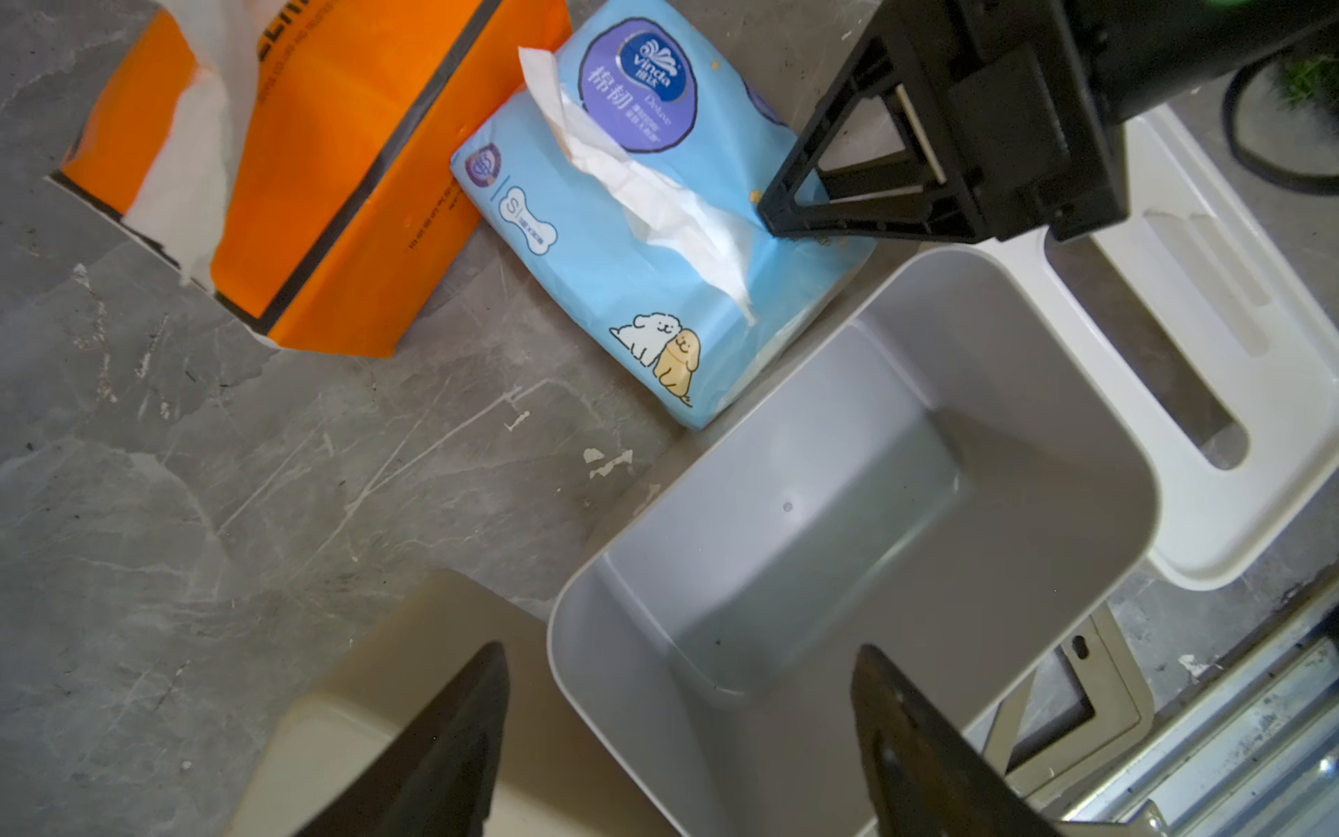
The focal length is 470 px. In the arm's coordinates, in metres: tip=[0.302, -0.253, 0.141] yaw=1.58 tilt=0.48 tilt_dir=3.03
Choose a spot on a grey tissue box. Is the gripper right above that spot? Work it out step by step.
Grey tissue box: at (870, 508)
Going straight down, the gripper lands at: (656, 517)
Offset right in the picture ≈ 0.107 m
Offset up in the picture ≈ 0.003 m
Picture right, in the arm's axes = (cos(yaw), sin(yaw)) = (cos(1.58), sin(1.58)) = (-0.009, 1.000)
Picture up, in the arm's axes = (-sin(yaw), cos(yaw)) = (-1.000, -0.009)
Move = offset right · picture right + offset up · picture up = 0.107 · (-0.009, 1.000) + 0.003 · (-1.000, -0.009) = (-0.004, 0.107) m
New position = tip + move = (0.302, -0.253) + (-0.004, 0.107) = (0.298, -0.146) m
Length of the move = √((-0.004)² + 0.107²) = 0.107 m
Lined up (within 0.02 m)? 0.107 ≥ 0.02, so no
